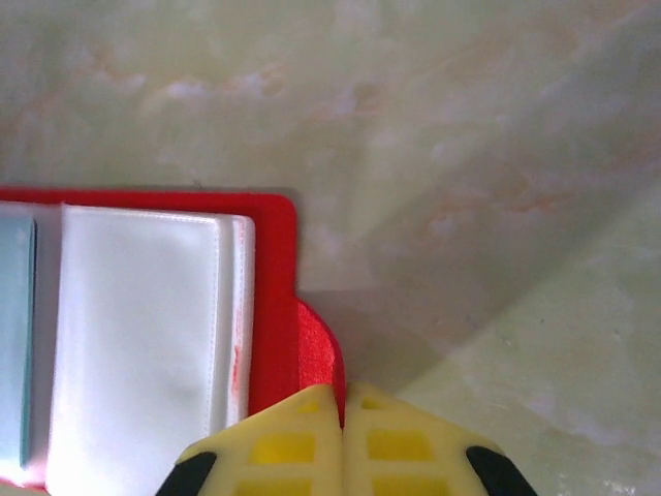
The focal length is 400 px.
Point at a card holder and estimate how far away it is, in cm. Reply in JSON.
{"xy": [152, 366], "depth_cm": 12.1}
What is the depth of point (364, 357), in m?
0.11
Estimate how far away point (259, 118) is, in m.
0.12
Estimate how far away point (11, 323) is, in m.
0.13
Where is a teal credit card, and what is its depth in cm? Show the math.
Pixel: (17, 229)
Opposite edges: (18, 216), (18, 466)
Apparent size = 466 - 216 = 250 px
Physical size ~ 8.5 cm
Distance from the camera = focal length * physical size / apparent size = 400 * 8.5 / 250 = 13.6 cm
